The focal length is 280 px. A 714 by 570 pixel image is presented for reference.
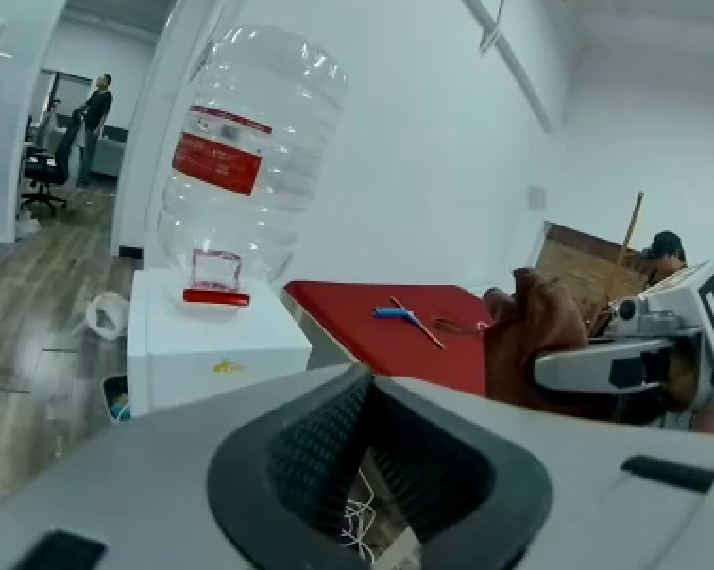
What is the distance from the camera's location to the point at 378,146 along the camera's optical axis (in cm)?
95.7

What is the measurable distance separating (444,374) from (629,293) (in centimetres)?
208.2

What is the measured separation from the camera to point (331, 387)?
9.4 cm

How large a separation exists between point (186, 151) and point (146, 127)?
88.25 inches

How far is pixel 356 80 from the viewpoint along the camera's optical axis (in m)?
0.776

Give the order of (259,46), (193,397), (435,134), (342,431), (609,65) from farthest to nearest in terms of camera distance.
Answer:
(609,65) → (435,134) → (193,397) → (259,46) → (342,431)

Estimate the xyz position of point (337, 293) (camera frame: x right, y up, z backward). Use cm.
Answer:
(-7.1, -3.1, -102.6)

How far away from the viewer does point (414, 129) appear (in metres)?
1.016

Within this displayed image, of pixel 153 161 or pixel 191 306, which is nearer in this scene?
pixel 191 306

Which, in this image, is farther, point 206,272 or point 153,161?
point 153,161

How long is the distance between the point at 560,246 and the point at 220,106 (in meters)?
2.588

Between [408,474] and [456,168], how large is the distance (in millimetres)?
1428

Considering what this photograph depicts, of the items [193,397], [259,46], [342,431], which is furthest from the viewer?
[193,397]

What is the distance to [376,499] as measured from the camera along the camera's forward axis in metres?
1.061

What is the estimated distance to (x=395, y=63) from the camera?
822 mm

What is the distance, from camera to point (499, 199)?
169.0 cm

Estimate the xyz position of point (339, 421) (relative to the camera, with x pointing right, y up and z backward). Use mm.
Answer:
(-6, -46, -93)

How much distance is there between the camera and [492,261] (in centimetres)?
197.6

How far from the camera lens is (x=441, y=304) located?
1.265 m

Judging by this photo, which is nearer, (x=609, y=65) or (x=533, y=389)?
(x=533, y=389)

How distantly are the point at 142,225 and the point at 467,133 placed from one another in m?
2.536

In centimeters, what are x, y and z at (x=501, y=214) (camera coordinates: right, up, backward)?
(99.8, 47.1, -178.4)

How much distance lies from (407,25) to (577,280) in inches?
87.96
